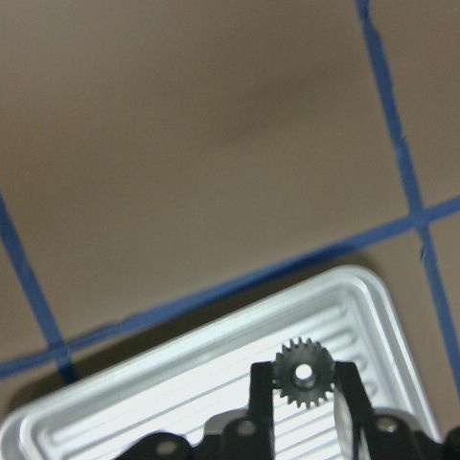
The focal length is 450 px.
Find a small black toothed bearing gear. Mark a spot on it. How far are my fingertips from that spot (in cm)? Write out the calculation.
Where the fingertips would meet: at (303, 390), depth ~ 16.0 cm
Small black toothed bearing gear: at (303, 368), depth ~ 15.3 cm
Ahead = object depth - fingertip depth = 15.3 - 16.0 = -0.7 cm
Right of the fingertips ~ 0.0 cm
Down from the fingertips ~ -1.0 cm
Straight-line distance = sqrt(ahead**2 + right**2 + down**2) = sqrt((-0.7)**2 + 0.0**2 + (-1.0)**2) = 1.2 cm
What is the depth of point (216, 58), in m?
0.27
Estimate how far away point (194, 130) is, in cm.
27.5
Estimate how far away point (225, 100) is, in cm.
27.5
